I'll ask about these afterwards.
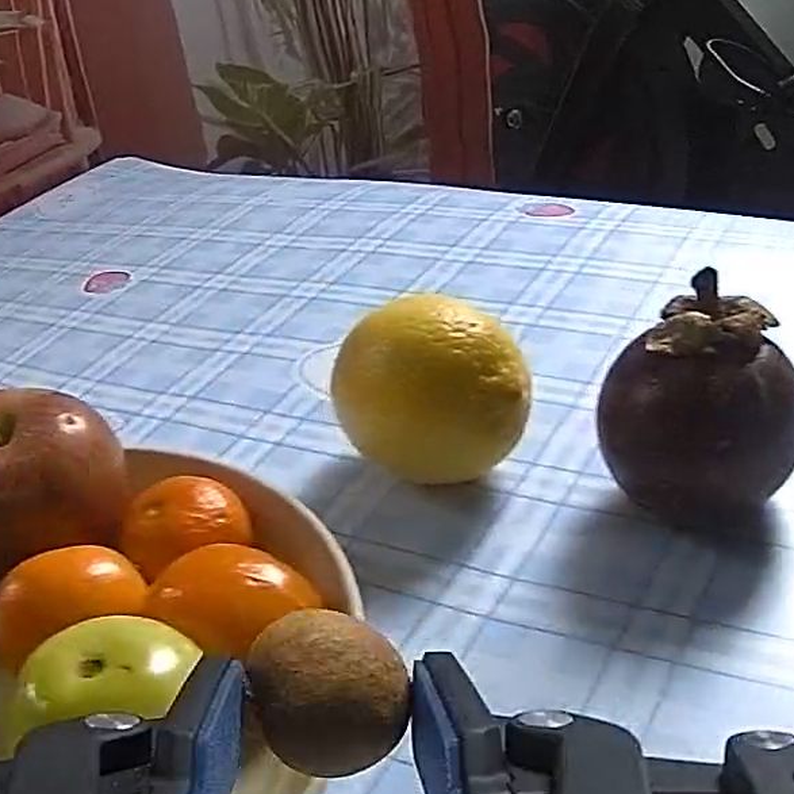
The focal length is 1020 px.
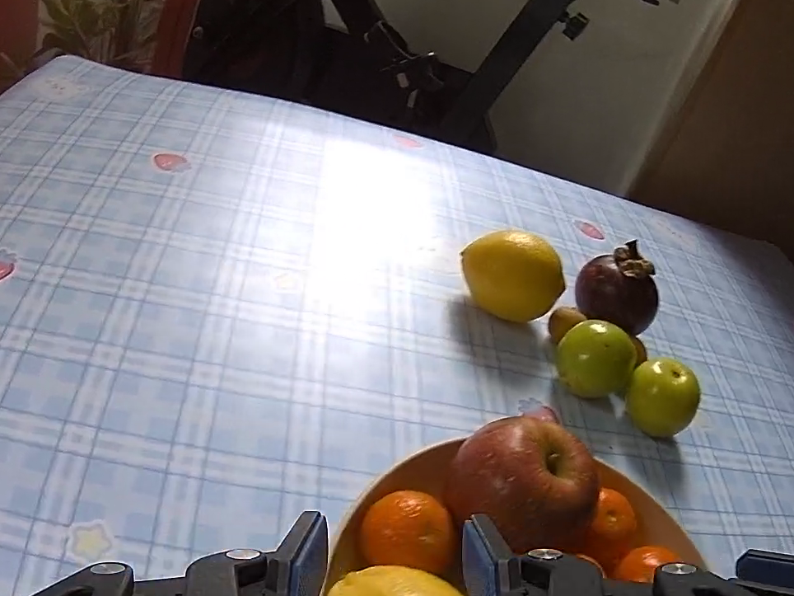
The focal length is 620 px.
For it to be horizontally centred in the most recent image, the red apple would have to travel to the left.
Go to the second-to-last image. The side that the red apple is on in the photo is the left.
